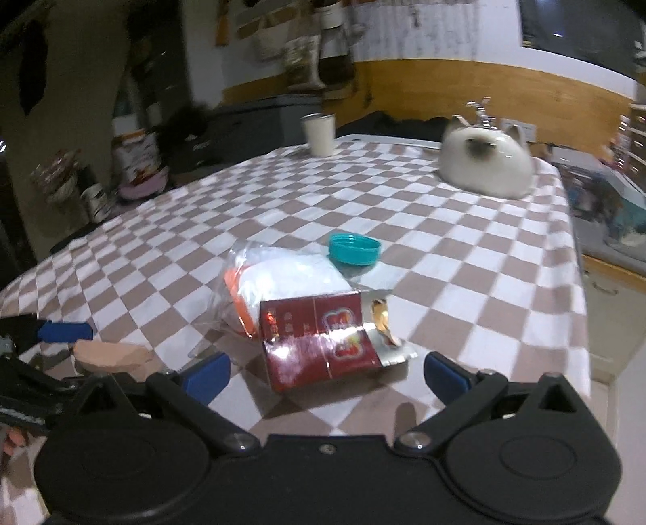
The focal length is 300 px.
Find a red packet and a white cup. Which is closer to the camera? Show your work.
Red packet: pixel (321, 338), depth ≈ 16.8 cm
White cup: pixel (317, 124), depth ≈ 61.7 cm
Compare the depths: 16.8 < 61.7
Closer: red packet
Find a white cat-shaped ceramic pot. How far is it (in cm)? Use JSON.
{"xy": [485, 161], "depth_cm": 39.0}
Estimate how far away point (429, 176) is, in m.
0.48
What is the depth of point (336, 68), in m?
1.33
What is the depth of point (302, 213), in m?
0.39
